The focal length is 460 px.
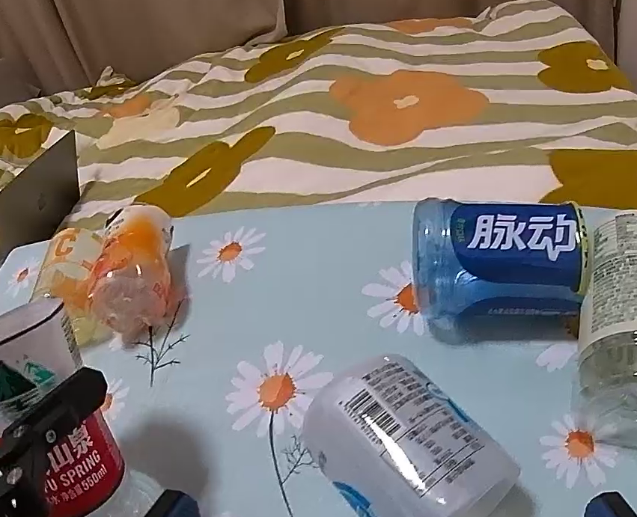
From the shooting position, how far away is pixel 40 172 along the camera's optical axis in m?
0.840

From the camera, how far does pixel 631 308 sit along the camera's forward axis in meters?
0.161

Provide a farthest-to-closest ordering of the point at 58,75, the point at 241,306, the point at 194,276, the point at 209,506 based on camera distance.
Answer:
the point at 58,75
the point at 194,276
the point at 241,306
the point at 209,506

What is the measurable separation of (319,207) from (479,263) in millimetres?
170

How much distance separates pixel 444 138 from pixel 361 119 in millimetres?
159

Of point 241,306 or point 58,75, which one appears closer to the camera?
point 241,306

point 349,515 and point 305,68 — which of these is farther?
point 305,68

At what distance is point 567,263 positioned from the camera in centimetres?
19.3

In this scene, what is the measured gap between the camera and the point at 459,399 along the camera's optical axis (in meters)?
0.214

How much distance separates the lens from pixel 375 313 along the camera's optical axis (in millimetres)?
267

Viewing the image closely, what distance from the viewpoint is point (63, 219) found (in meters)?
0.969

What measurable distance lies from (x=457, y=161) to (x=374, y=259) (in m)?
0.286

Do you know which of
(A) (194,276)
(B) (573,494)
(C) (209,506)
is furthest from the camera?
(A) (194,276)

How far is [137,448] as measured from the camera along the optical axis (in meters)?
0.245

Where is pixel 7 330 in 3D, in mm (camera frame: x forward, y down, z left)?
(157, 20, 129)

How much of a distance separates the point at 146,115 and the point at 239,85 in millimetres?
253

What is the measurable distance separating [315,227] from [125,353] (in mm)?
164

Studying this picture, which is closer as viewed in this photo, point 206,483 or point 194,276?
point 206,483

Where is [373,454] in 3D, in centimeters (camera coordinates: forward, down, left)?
(14.9, 6.8, -1.8)

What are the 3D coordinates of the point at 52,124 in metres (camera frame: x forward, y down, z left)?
(1.170, -0.441, 0.792)

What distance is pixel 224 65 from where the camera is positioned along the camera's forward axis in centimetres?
126.2

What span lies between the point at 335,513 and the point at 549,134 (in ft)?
2.127

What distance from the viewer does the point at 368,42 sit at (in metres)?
1.038
